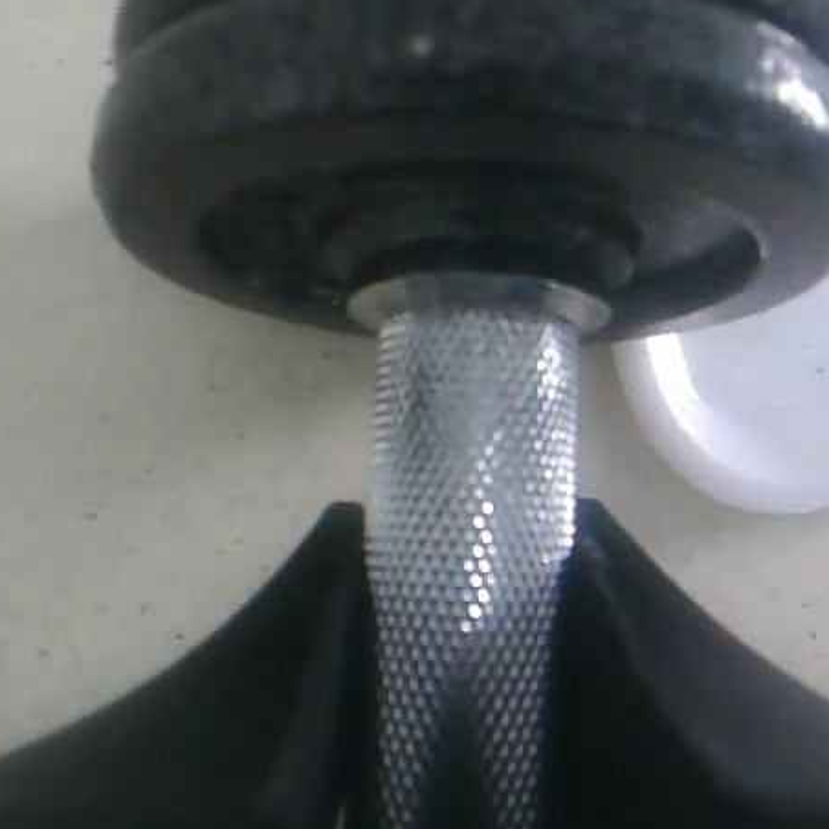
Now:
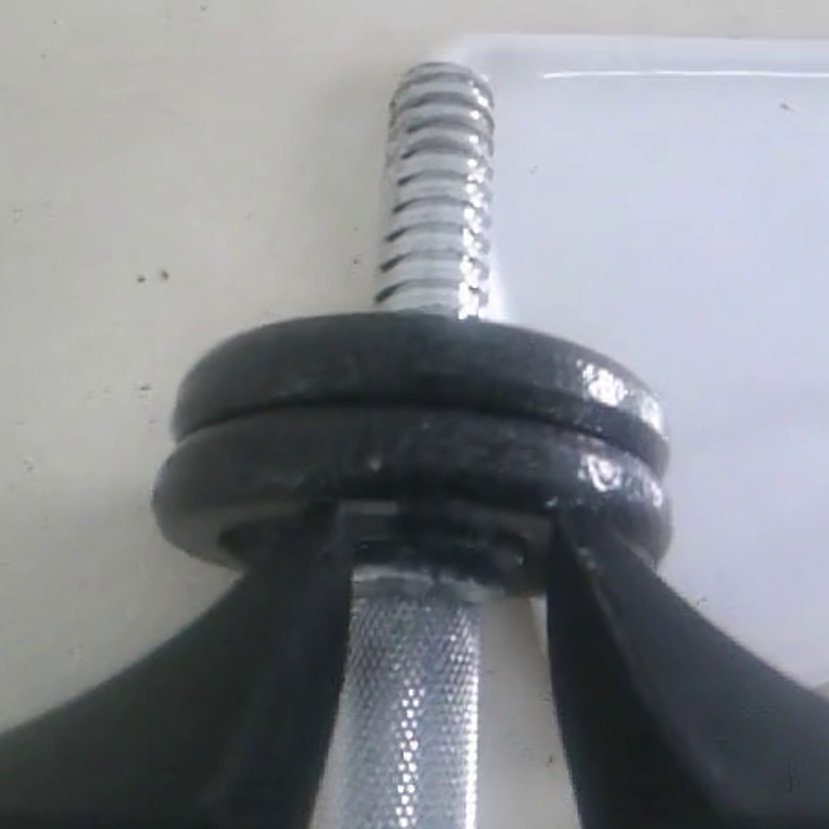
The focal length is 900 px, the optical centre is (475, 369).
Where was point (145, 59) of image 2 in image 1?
out of view
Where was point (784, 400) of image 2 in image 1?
out of view
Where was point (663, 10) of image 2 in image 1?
out of view
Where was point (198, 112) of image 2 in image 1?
out of view
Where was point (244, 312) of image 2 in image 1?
hidden
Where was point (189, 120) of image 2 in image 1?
out of view
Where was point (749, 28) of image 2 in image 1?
out of view
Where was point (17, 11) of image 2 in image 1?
out of view
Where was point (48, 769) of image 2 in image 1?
on the gripper
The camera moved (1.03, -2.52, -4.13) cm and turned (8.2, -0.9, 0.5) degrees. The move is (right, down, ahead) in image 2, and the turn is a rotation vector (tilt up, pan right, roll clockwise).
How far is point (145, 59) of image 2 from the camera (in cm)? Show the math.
Match in image 1: out of view, so can't triangulate
Estimated depth ≈ 24.7 cm
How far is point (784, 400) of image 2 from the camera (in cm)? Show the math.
Match in image 1: out of view, so can't triangulate
Estimated depth ≈ 26.0 cm
